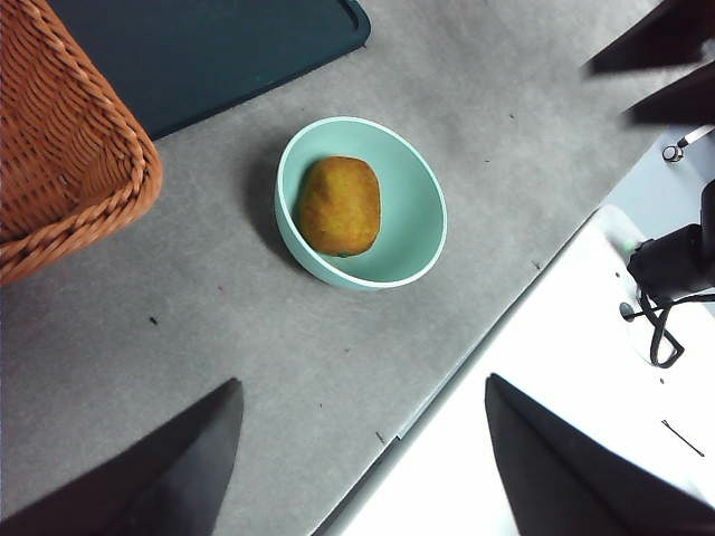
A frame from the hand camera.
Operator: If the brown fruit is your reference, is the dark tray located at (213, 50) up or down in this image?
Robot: Up.
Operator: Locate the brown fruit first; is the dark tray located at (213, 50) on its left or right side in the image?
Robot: Left.
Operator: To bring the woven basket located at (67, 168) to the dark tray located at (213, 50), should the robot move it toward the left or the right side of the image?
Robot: Right.
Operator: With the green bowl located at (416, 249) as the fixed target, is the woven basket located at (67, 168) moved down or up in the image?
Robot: Down.
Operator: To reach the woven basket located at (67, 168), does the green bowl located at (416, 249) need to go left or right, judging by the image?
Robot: Left.
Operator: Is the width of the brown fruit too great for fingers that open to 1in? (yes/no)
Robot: Yes.
